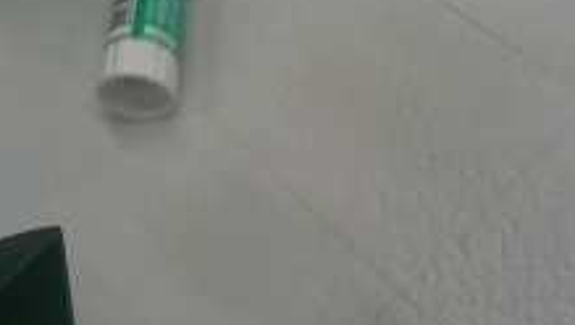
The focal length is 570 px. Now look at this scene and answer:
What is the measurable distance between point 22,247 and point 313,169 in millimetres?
113

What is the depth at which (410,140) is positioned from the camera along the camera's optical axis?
0.185 metres

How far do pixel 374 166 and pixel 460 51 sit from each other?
55 millimetres

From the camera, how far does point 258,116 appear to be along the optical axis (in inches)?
7.73

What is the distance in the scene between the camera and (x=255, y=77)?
0.205 m

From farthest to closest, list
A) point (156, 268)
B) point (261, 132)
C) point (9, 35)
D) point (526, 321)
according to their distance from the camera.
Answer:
1. point (9, 35)
2. point (261, 132)
3. point (156, 268)
4. point (526, 321)

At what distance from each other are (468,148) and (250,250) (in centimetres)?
7.6

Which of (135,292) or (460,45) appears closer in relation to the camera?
(135,292)

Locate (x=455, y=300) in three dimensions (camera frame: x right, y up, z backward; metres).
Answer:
(0.048, -0.039, -0.158)

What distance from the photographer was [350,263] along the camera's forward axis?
0.547 feet

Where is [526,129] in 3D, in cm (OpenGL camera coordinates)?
(7.7, 1.0, -18.2)

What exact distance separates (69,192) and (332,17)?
112 mm

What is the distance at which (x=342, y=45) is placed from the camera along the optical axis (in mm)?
207

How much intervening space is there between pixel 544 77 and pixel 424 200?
6.2cm

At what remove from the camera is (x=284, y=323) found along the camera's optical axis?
0.525 ft

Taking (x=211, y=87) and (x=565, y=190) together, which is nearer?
(x=565, y=190)

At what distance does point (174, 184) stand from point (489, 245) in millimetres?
100

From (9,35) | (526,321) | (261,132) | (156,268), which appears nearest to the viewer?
(526,321)

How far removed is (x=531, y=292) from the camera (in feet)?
0.514

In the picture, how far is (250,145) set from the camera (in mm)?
191

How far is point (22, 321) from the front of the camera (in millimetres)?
75

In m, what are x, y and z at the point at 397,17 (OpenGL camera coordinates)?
(0.040, 0.053, -0.211)

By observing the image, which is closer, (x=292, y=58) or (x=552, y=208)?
(x=552, y=208)
